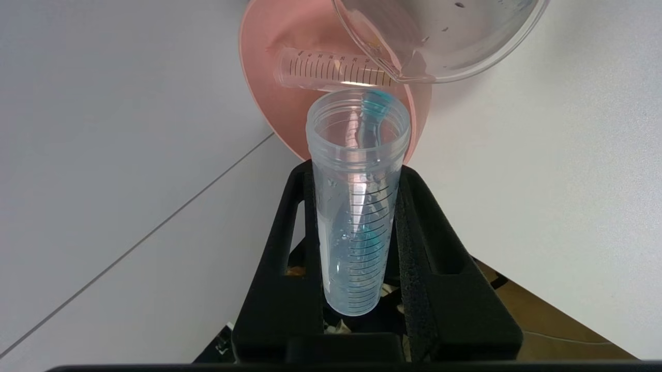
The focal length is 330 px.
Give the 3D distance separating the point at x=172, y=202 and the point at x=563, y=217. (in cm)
Just about 37.5 centimetres.
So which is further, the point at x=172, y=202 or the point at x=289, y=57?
That would be the point at x=172, y=202.
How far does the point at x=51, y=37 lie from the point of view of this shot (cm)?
It's roughly 20.4 centimetres from the lens.
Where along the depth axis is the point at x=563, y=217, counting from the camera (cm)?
The point at x=563, y=217 sits about 25.9 centimetres away.
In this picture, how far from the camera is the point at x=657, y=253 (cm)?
Roughly 23.2 centimetres from the viewpoint.
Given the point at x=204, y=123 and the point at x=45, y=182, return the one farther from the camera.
That's the point at x=204, y=123.
